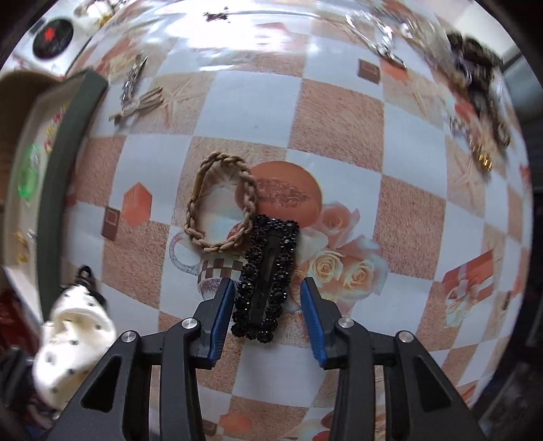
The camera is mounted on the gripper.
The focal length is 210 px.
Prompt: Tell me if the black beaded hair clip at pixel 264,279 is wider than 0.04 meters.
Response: nope

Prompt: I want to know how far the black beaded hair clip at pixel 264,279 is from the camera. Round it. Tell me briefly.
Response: It's about 0.12 meters away.

